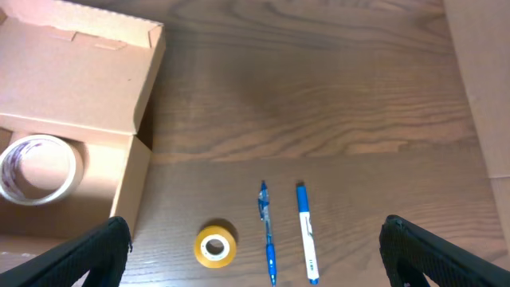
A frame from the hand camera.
- Pushed sideways the short way to the frame's border, which border does the white roll hit, left or right?
- Left
- To close the sideways distance to the white roll, should the arm shift right or left as seen by the wrist camera?
- Left
- The box at x=82, y=51 would vanish from the frame earliest under a pan in which direction, right or left?
- Right
